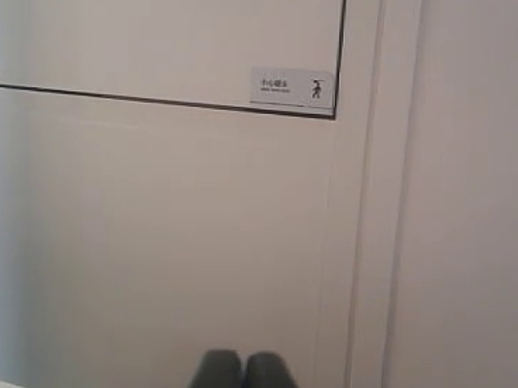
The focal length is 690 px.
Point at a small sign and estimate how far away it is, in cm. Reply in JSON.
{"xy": [283, 87], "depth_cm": 119.2}
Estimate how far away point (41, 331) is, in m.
1.61
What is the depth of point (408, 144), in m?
1.09
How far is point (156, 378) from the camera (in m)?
1.46
